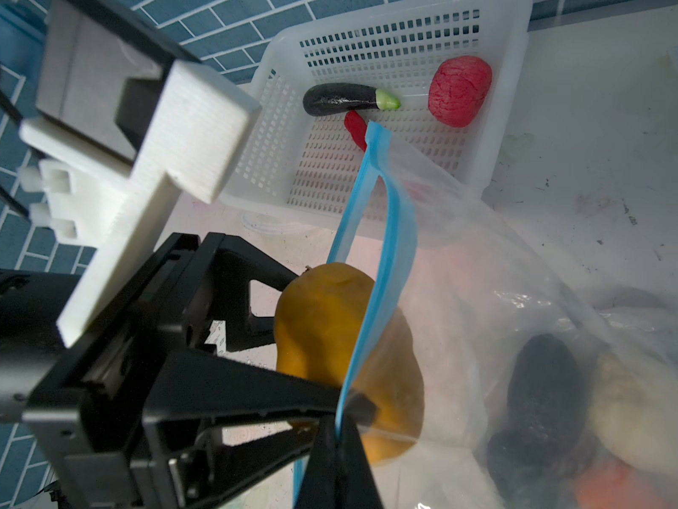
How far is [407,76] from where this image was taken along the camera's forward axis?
43.3cm

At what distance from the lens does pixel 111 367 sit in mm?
86

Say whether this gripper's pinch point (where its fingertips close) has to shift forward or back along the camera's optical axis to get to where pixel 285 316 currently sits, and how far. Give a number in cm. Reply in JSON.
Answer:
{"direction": "forward", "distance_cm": 3.4}

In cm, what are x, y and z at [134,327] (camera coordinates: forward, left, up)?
(9.8, 7.1, -2.4)

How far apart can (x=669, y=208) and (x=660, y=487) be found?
22.8 centimetres

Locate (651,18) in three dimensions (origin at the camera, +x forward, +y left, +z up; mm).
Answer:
(333, -342, 243)

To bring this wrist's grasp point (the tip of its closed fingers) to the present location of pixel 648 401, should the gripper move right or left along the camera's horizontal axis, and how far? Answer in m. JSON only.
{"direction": "right", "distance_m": 0.238}

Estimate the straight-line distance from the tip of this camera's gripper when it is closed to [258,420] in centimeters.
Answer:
2.6

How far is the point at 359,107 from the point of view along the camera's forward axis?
0.458 metres

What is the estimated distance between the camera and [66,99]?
0.255 ft

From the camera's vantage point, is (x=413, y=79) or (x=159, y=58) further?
(x=413, y=79)

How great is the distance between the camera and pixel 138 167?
7.8 cm

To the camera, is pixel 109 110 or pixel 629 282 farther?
pixel 629 282

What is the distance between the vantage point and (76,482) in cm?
8.9

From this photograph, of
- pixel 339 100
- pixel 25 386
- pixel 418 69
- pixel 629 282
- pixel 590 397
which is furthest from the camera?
pixel 339 100

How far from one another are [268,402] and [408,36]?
44.5 centimetres

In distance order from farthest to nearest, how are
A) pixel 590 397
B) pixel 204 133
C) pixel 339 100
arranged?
pixel 339 100, pixel 590 397, pixel 204 133

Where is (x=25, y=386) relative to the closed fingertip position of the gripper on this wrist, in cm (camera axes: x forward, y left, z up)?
(0.0, 10.3, 1.3)

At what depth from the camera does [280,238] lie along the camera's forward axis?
479 mm

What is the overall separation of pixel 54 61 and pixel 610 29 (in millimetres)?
512

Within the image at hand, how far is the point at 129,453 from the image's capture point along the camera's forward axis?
0.090 meters

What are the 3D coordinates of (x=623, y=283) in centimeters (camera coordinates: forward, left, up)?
(28.0, -27.4, -2.7)

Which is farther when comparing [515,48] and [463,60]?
[463,60]

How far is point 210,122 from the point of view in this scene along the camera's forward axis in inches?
2.78

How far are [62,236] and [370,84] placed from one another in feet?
1.533

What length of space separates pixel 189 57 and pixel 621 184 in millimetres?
398

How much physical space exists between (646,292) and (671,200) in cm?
8.7
